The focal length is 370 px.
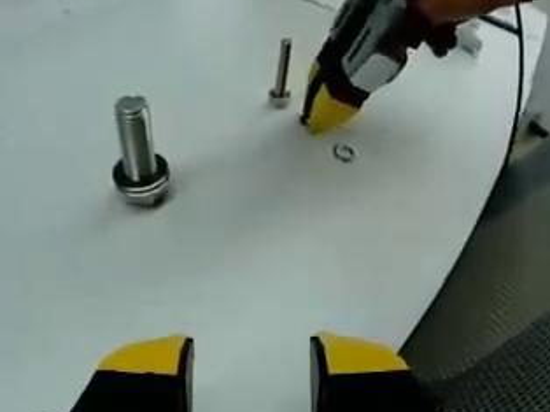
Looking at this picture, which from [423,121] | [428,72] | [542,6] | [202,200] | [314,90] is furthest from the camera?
[542,6]

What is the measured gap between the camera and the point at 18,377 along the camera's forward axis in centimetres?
13.8

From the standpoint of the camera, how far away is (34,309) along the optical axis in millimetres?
164

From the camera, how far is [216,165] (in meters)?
0.257

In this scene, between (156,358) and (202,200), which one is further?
(202,200)

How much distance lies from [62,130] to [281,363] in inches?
9.53

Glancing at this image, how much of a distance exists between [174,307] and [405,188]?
0.184 metres

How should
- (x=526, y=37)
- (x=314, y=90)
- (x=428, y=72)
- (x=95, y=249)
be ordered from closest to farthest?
(x=95, y=249)
(x=314, y=90)
(x=428, y=72)
(x=526, y=37)

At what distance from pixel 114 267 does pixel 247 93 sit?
0.203m

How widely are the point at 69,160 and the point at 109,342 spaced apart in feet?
0.480

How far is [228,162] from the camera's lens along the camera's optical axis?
0.261m

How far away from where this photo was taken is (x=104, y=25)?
0.418 m

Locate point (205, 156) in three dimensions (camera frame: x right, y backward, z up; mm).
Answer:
(-50, -263, 35)

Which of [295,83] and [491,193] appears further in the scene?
[295,83]

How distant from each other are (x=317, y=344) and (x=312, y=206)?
0.147m

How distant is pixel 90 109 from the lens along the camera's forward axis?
0.286 meters

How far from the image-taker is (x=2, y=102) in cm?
28.0

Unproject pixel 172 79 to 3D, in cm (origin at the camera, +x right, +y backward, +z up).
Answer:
(-9.8, -33.2, 12.1)

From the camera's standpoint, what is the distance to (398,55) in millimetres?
215

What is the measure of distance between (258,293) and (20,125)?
25.0 centimetres

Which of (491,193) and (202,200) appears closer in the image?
(202,200)

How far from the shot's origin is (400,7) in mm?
189

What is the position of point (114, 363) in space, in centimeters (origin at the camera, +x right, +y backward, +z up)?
(-4.2, -8.8, -4.4)
